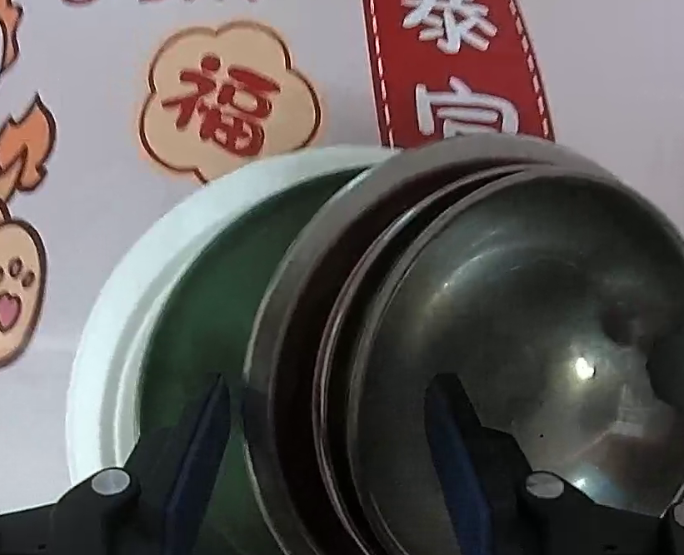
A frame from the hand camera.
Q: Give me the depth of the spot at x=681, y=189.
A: 25.8 cm
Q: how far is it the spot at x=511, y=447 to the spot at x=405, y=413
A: 3.1 cm
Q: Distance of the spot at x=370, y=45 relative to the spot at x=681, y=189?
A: 20.3 cm
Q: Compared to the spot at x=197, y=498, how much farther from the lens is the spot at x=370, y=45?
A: 15.0 cm
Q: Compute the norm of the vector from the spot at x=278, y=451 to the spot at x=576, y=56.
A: 27.3 cm
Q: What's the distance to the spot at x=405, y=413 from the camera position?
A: 11.6 cm
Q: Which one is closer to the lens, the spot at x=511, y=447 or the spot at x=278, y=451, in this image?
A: the spot at x=511, y=447
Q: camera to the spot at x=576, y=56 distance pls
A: 26.1 cm
